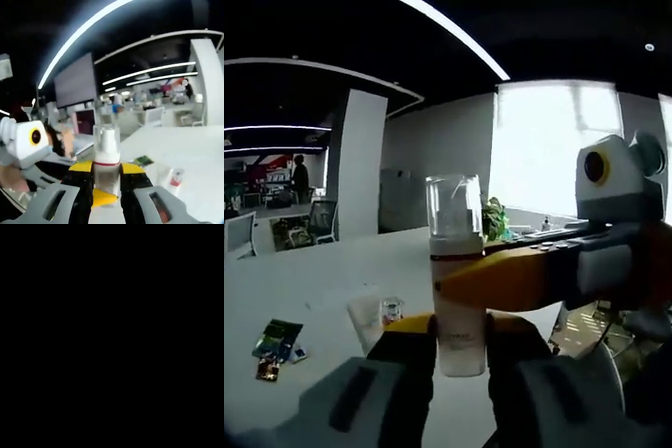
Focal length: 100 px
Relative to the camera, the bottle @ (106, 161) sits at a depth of 9 cm.
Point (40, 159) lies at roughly 11 cm from the camera.
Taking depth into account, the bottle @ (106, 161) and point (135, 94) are 561 cm apart.
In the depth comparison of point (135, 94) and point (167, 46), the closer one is point (167, 46).
